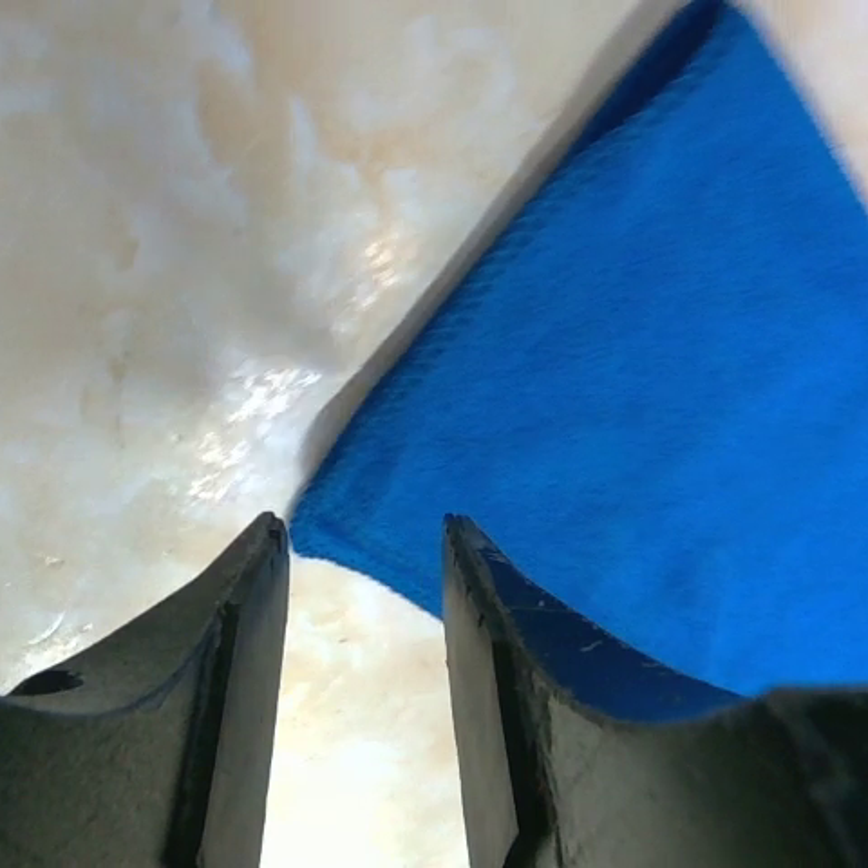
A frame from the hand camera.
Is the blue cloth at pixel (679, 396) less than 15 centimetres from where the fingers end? yes
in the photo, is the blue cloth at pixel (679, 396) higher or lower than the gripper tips higher
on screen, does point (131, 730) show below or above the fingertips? below
